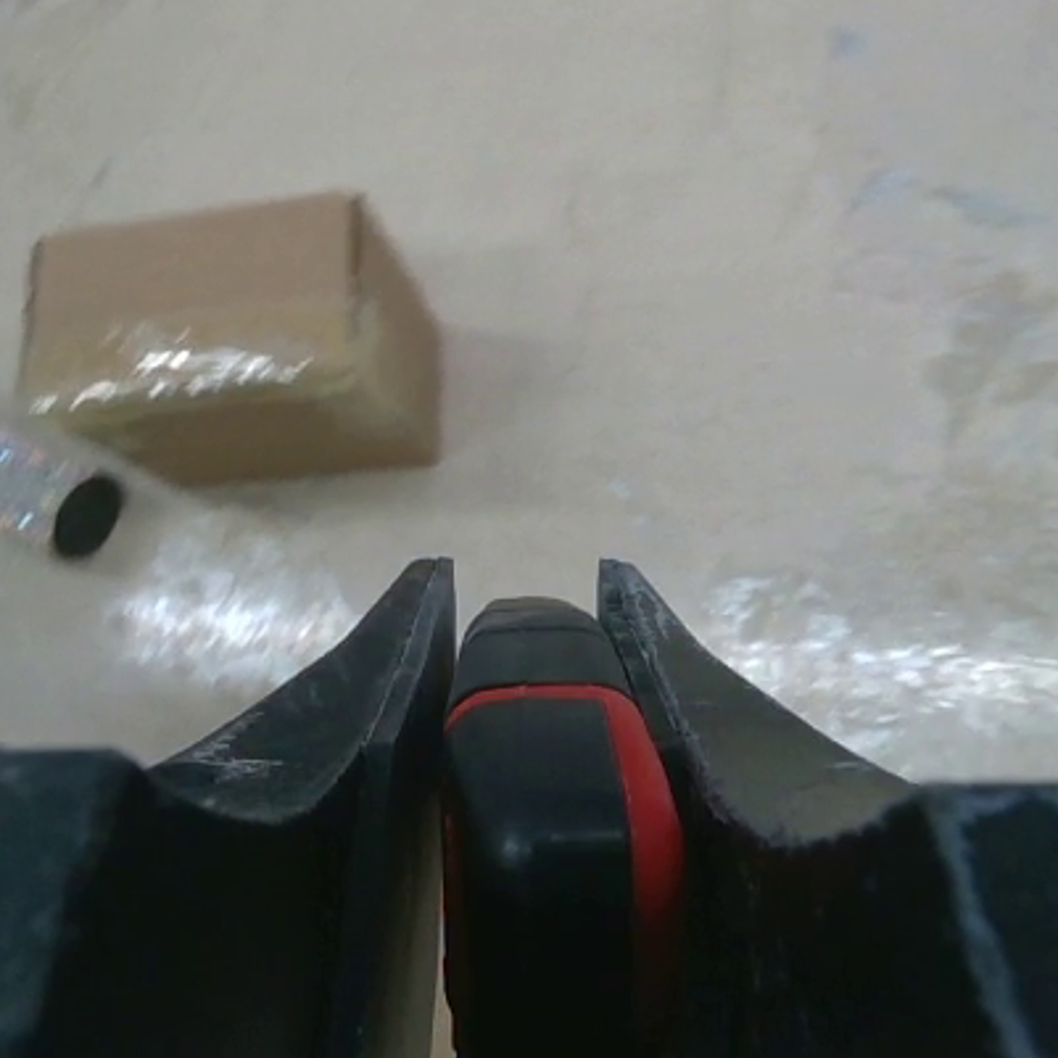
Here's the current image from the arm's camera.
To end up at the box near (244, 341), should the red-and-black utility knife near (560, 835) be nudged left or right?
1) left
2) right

1

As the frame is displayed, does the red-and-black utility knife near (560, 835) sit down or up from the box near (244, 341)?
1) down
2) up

1

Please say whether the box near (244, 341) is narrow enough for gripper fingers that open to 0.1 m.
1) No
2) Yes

1

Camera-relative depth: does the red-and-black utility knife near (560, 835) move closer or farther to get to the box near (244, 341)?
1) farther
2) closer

1

